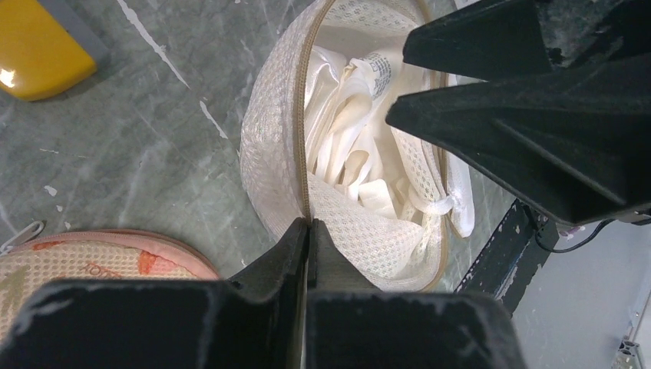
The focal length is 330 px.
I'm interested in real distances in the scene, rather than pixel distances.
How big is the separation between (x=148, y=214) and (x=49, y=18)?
116mm

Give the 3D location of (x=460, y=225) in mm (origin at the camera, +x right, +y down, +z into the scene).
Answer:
(93, 26, 224)

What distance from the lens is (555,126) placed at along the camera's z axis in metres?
0.10

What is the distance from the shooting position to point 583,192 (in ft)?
0.39

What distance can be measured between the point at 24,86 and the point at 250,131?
0.406ft

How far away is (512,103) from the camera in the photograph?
3.73 inches

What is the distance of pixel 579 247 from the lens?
0.55 metres

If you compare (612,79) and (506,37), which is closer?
(612,79)

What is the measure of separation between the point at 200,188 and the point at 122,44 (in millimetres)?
101

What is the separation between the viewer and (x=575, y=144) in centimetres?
10.3

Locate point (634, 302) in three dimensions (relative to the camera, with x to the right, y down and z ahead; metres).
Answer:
(0.665, 0.248, 0.704)

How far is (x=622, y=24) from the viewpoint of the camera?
10.9 cm

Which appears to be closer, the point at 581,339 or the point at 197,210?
the point at 197,210

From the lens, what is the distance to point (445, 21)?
0.12 meters

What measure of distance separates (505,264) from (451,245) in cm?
11.2

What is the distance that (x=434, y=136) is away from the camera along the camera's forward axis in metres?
0.12

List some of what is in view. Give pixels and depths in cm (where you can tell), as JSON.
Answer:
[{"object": "mesh wall", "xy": [269, 147]}, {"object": "white bra", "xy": [348, 154], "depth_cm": 19.3}]

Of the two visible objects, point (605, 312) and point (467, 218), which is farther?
point (605, 312)
